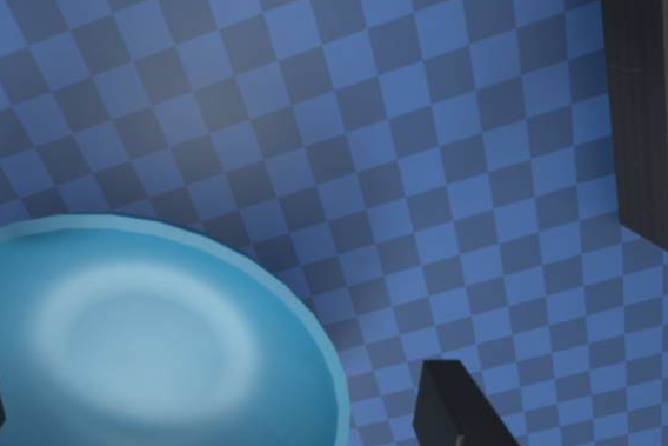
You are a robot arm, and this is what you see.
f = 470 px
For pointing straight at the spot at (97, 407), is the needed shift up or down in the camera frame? Down
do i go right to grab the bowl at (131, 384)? No
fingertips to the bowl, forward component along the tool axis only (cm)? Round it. 4 centimetres
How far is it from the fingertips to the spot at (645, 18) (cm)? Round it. 12 centimetres
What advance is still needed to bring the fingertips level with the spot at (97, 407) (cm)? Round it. 4 centimetres
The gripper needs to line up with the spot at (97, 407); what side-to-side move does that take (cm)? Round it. 4 centimetres to the left
